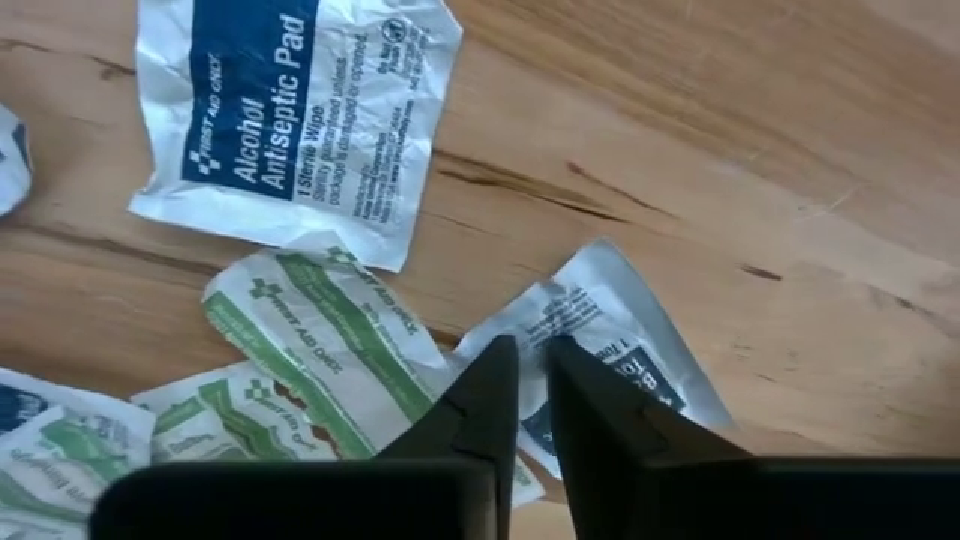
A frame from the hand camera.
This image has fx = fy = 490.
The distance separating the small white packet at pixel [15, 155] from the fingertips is 4 in.
